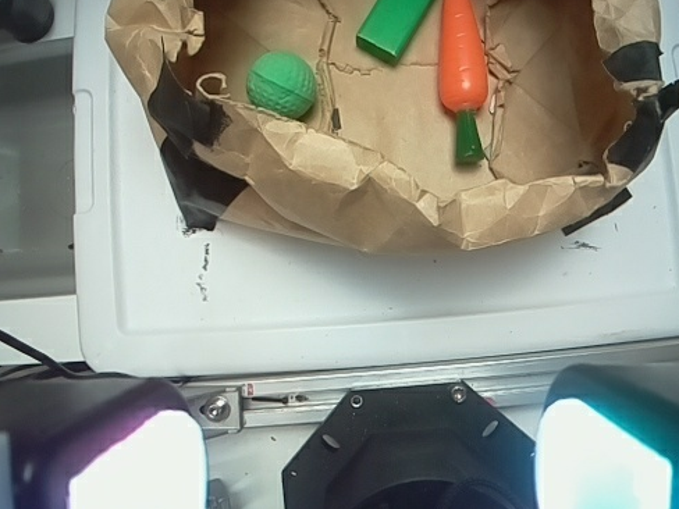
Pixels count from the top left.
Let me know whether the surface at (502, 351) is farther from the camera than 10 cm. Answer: Yes
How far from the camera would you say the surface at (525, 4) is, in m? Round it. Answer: 0.27 m
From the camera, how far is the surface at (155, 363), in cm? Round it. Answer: 28 cm
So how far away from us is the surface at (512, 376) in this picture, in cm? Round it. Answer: 28 cm
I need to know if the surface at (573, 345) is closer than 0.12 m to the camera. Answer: No
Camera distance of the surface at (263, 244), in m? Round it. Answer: 0.29 m
